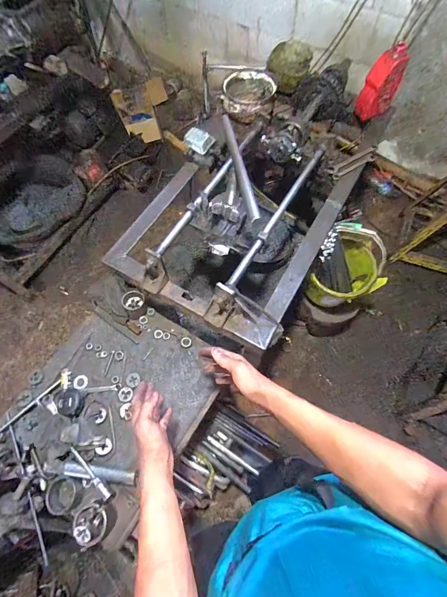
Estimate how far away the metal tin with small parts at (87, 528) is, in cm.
63.3
